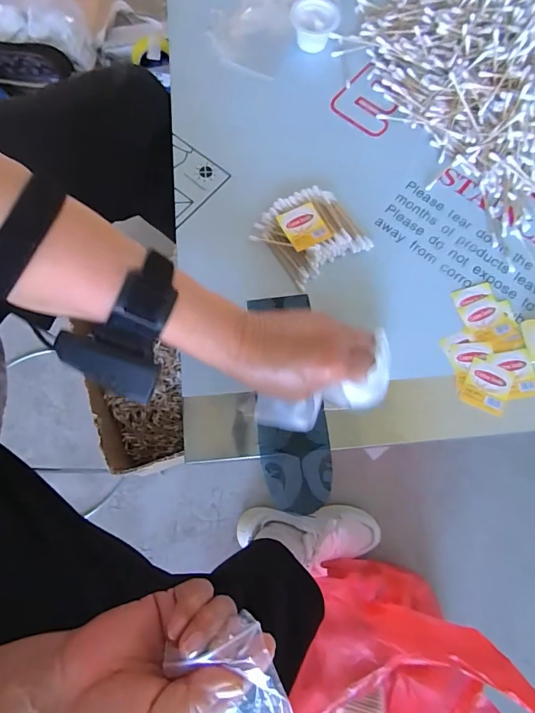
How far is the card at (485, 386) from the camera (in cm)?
36.2
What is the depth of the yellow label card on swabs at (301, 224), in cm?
38.2
